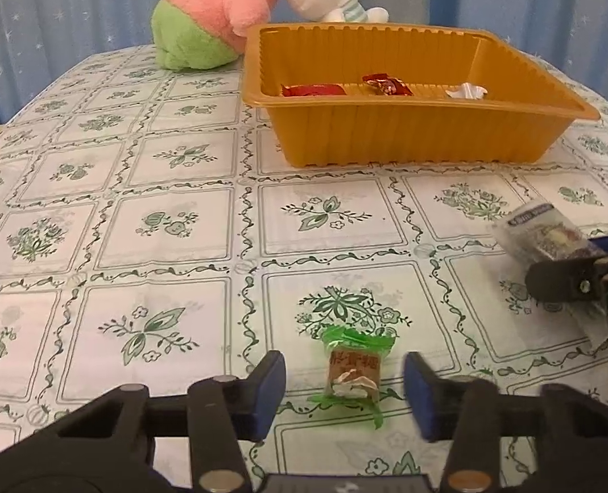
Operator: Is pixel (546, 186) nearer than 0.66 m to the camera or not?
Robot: yes
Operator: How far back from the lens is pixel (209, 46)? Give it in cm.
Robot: 44.8
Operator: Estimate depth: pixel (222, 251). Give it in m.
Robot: 0.239
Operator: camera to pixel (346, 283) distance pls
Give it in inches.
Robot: 8.6
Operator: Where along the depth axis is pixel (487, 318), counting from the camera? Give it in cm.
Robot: 19.6
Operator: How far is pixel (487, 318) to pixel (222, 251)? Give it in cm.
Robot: 14.8
